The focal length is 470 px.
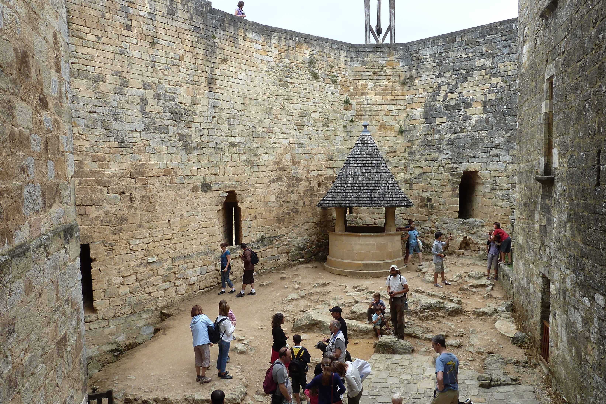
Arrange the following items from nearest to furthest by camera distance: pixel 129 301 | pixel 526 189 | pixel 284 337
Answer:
pixel 284 337, pixel 526 189, pixel 129 301

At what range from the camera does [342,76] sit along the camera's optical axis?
16204 millimetres

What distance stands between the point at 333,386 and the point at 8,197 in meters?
3.97

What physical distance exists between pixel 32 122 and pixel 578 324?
5.82 metres

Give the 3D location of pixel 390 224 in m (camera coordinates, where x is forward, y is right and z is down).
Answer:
(13.87, 2.58, 0.67)

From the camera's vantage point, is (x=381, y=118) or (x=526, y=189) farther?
(x=381, y=118)

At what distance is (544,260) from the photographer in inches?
281

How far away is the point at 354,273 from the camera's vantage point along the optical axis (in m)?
13.3

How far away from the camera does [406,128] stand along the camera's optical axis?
1639 centimetres

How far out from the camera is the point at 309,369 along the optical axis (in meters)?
7.90

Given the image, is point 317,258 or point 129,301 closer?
point 129,301

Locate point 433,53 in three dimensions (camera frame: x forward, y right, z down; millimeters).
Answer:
(15726, 4305, -4892)

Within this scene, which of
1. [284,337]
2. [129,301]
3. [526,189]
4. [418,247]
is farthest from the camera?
[418,247]

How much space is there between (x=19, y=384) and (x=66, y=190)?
1756 mm

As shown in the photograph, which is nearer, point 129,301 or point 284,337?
point 284,337

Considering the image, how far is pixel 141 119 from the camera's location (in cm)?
1045

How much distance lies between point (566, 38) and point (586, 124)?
149 cm

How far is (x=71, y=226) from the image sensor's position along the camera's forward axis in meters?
4.21

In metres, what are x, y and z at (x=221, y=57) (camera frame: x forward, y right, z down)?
(12.27, -2.09, -3.70)

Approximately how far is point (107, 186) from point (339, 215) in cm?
675

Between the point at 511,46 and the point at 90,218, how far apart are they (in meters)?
12.5

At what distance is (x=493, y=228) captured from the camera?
13989mm

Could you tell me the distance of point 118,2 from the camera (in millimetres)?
9988
